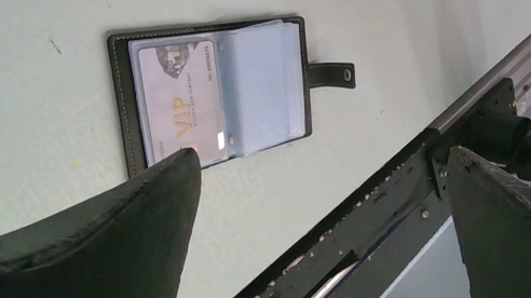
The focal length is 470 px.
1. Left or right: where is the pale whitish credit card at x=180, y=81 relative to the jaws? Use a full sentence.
Relative to the gripper, the pale whitish credit card at x=180, y=81 is on the left.
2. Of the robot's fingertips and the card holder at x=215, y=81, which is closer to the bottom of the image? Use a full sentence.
The robot's fingertips are closer to the bottom edge than the card holder at x=215, y=81.
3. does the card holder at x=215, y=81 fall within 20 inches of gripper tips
Yes
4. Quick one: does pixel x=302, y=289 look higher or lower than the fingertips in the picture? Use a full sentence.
In the picture, pixel x=302, y=289 appears lower than the fingertips.
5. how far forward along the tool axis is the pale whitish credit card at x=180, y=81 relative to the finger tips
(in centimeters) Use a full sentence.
Measured along the approach axis, the fingertips are short of the pale whitish credit card at x=180, y=81 by 13.3 centimeters.
